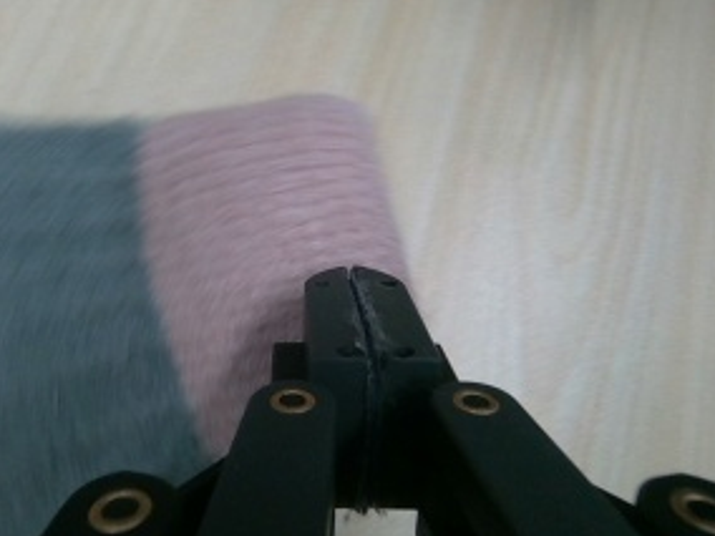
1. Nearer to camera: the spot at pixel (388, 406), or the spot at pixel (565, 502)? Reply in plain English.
The spot at pixel (565, 502) is the nearer one.
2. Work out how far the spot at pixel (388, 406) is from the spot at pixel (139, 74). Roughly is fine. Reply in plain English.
They're about 11 cm apart.
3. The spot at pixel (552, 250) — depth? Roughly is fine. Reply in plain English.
I'd say 15 cm.
